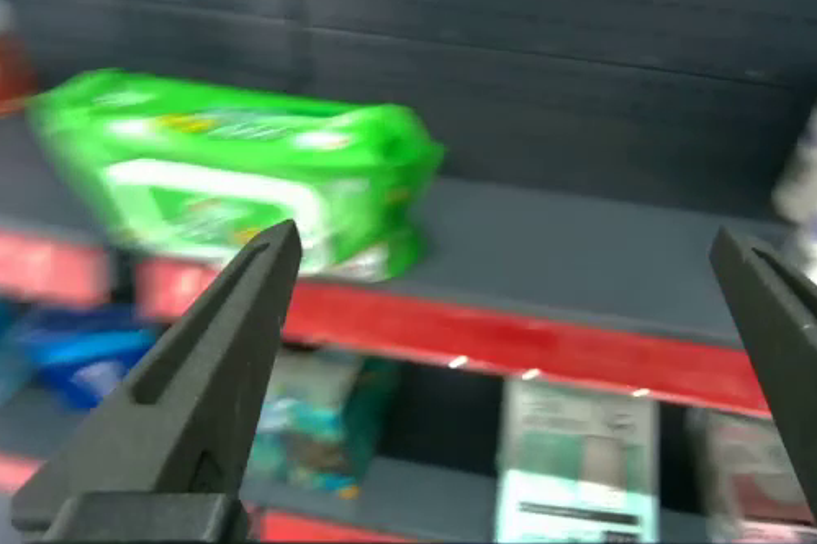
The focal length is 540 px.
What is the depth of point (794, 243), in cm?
40.6
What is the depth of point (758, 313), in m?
0.110
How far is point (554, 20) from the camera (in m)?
0.510
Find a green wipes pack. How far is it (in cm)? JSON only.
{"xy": [233, 176], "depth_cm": 28.9}
